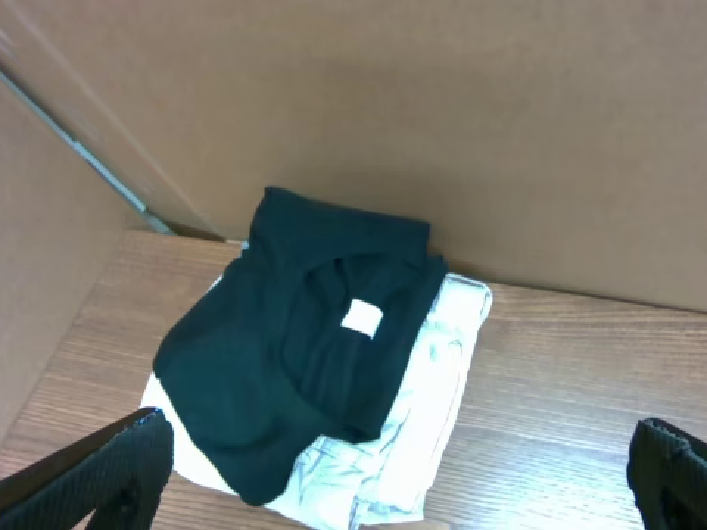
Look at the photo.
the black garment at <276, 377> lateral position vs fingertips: 10.0 cm to the left
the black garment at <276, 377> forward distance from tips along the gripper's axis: 22.6 cm
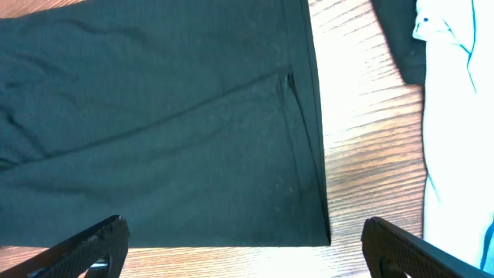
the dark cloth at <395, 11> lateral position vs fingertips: 12.8 cm to the right
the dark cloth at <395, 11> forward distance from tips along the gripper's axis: 16.7 cm
